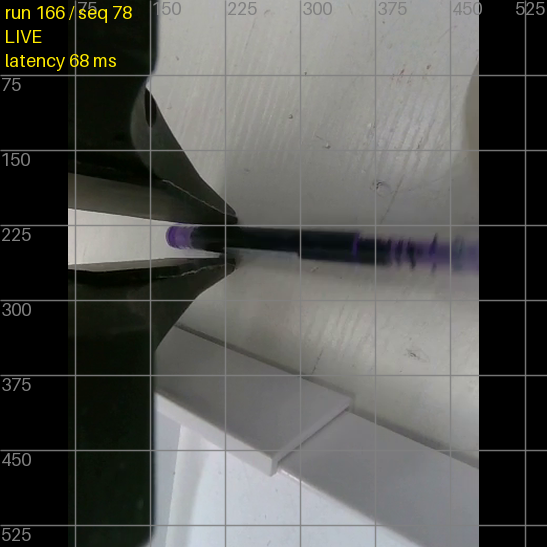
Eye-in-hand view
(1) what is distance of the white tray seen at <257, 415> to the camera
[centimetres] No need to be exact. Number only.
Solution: 11
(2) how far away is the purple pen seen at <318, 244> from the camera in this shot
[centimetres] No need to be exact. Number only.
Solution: 12
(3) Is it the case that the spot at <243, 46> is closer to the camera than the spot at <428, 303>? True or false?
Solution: false
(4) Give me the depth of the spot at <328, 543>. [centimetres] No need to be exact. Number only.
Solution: 13
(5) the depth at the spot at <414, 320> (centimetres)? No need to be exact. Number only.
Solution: 11
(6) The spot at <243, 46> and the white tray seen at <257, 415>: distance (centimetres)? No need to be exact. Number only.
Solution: 12
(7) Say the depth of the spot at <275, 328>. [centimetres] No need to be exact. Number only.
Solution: 14
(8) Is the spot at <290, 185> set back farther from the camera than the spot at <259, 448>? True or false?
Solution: true
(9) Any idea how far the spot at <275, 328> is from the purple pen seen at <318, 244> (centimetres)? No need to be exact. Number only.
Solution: 3
